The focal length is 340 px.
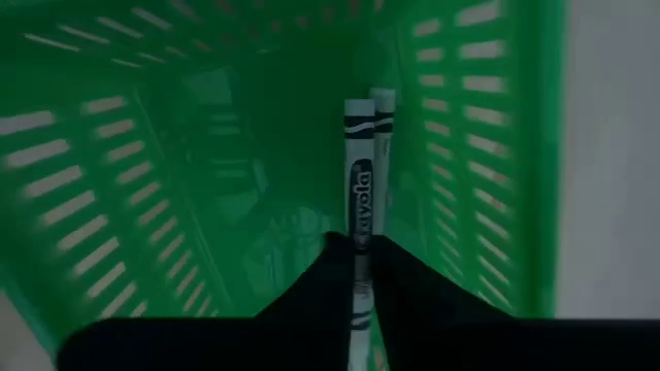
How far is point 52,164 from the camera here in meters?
0.08

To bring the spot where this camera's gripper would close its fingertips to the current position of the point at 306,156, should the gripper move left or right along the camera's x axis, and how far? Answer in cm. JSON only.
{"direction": "left", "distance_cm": 2.0}

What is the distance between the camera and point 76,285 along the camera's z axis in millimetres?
78

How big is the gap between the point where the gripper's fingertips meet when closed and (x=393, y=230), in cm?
2.1

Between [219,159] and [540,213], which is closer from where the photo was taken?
[540,213]

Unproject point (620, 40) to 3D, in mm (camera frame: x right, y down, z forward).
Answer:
(92, -47, 107)

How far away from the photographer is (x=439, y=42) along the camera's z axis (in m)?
0.09

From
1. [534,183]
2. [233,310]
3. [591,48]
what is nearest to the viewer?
[534,183]

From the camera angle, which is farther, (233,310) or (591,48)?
(233,310)

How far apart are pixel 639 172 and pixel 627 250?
0.113 feet

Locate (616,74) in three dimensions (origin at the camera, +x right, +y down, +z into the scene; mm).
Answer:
(93, -37, 110)

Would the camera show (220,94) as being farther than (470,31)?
Yes

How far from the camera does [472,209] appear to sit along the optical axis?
0.09 metres

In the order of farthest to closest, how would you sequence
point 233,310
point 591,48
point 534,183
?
point 233,310 > point 591,48 > point 534,183

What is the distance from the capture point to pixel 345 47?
0.10 m

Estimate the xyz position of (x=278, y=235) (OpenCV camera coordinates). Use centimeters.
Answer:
(-2.0, 1.8, 12.5)

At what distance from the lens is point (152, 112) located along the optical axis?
4.19 inches

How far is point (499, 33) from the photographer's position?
0.206 ft

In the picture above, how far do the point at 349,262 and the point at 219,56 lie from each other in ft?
0.23

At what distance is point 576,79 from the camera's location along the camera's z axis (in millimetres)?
111

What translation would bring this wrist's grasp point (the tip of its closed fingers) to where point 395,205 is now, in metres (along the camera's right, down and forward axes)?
(0.012, -0.012, 0.014)

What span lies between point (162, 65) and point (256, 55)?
0.03 metres

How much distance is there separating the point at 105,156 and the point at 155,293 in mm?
43

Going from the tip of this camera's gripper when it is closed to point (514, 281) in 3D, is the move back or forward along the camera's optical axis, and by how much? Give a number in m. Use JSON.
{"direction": "back", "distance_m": 0.029}

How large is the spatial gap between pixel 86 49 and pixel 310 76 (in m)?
0.06

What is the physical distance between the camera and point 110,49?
0.249 feet

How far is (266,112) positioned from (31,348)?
5.83 inches
